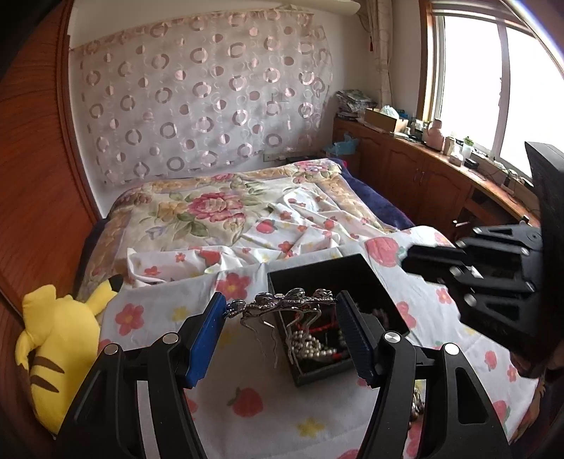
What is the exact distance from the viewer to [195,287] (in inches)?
11.80

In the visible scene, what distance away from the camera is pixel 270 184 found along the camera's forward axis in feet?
3.76

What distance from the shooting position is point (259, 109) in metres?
1.67

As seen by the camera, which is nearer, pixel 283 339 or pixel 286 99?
pixel 283 339

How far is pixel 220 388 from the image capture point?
0.631 ft

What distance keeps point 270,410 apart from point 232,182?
3.742 feet

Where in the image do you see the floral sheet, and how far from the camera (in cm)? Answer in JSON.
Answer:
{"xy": [247, 387], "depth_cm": 19.5}

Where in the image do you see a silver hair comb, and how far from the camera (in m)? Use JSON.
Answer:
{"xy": [278, 300], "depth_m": 0.115}

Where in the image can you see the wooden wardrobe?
(31, 212)

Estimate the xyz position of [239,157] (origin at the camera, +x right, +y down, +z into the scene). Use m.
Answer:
(-0.389, -0.769, 1.890)

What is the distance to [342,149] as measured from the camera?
168.5 cm

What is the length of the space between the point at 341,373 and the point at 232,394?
124 millimetres

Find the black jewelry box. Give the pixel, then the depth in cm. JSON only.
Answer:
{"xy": [367, 272], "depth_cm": 25.8}

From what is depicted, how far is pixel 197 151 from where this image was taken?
170.9cm

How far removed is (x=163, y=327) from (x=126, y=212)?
0.92 metres

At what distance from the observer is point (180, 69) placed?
119.3 cm

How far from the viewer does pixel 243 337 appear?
24.4 cm

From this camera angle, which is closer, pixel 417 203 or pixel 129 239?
pixel 129 239

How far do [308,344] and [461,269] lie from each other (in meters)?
0.17

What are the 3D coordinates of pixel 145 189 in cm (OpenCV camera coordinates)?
(-76.3, -28.7, 102.3)

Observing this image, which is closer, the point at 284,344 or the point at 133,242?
the point at 284,344
